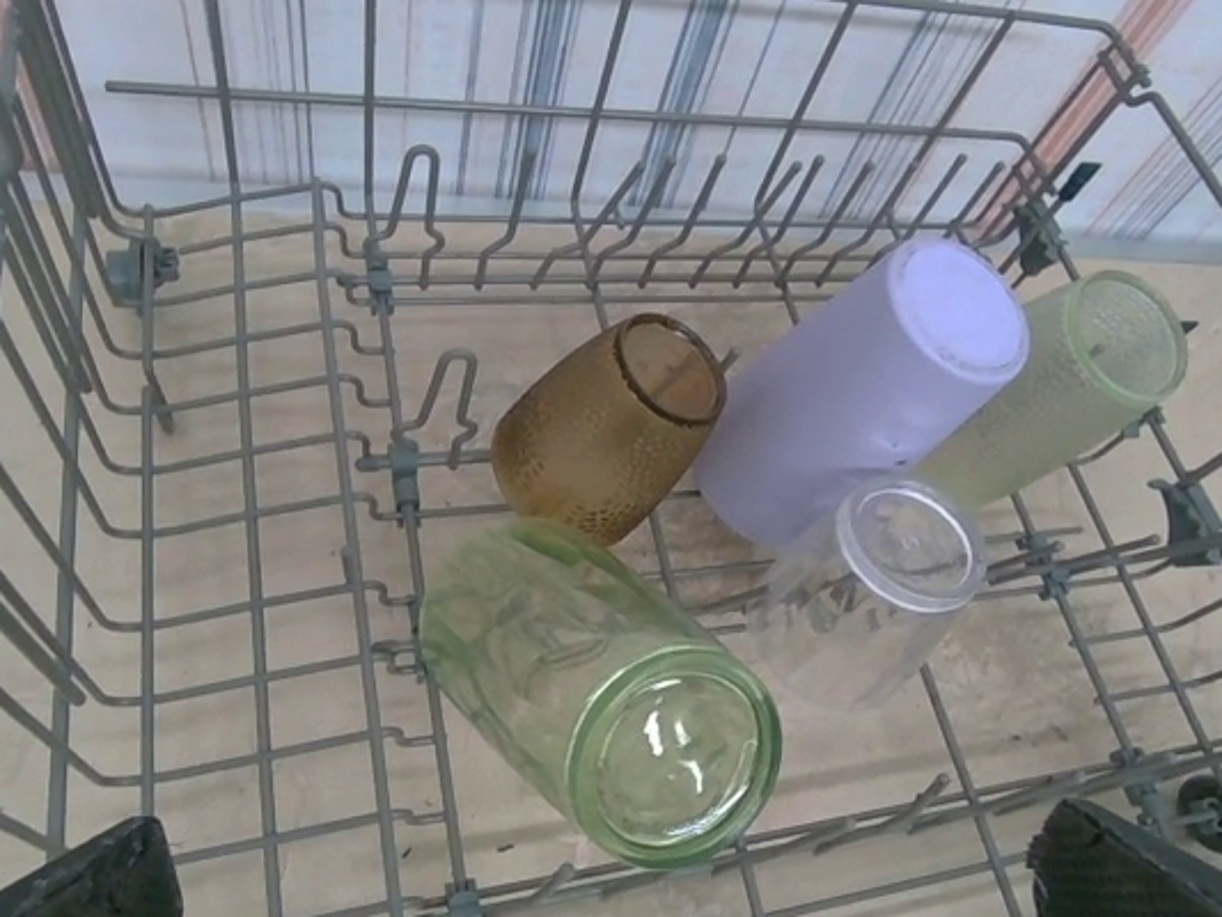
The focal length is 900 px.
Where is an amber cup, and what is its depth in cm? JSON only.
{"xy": [606, 427], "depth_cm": 32.4}
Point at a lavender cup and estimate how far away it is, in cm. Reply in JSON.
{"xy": [865, 390], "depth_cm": 31.7}
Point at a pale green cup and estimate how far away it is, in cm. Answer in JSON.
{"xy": [1060, 411], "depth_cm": 35.7}
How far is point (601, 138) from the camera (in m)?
0.53
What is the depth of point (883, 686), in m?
0.35
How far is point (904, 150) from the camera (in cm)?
57.2
